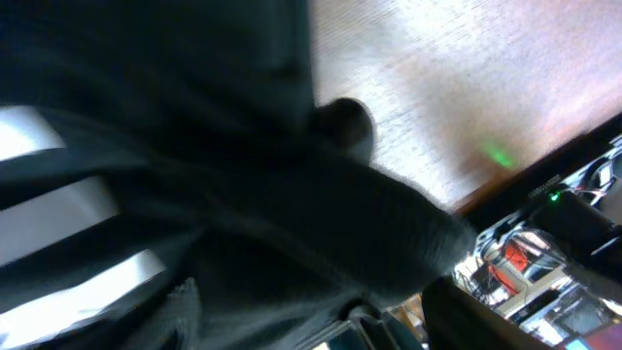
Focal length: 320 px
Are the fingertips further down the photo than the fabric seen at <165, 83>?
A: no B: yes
B

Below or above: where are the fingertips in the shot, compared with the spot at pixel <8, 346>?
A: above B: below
A

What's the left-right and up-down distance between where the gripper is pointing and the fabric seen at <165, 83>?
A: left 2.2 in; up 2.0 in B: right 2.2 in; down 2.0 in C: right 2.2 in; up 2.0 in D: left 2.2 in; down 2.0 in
A

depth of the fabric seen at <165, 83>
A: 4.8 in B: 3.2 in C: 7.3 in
A

